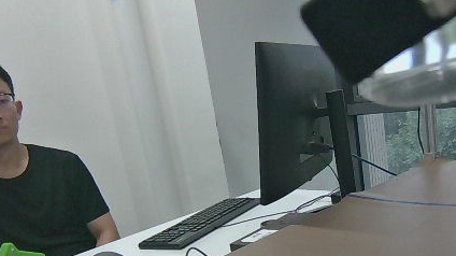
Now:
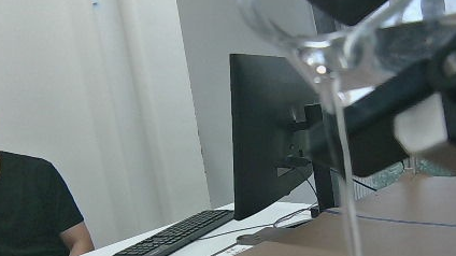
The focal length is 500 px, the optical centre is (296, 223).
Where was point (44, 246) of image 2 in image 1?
[70, 237]
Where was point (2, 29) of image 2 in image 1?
[23, 25]
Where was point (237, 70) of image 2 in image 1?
[261, 58]
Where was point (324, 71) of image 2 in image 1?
moved
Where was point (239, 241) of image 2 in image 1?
[263, 226]
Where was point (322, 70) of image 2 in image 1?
moved
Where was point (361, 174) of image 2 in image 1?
moved
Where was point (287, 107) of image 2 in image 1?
[309, 93]
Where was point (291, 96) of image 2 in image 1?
[312, 83]
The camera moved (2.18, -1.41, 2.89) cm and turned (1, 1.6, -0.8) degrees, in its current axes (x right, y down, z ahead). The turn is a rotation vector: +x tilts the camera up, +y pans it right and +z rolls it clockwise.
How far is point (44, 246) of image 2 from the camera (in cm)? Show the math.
In image 1: (70, 237)
Lens distortion: small
Without the rotation = (70, 237) rotated by (-1, -1.6, 0.8) degrees = (53, 243)
Disparity in x = 53 - 44 = 9 px, too small to triangulate
Depth by eye ≈ 158.3 cm
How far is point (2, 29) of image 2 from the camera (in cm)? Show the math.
In image 1: (23, 25)
Lens distortion: small
Without the rotation = (23, 25) rotated by (-1, -1.6, 0.8) degrees = (9, 28)
Disparity in x = 9 - 2 = 7 px, too small to triangulate
Depth by eye ≈ 230.7 cm
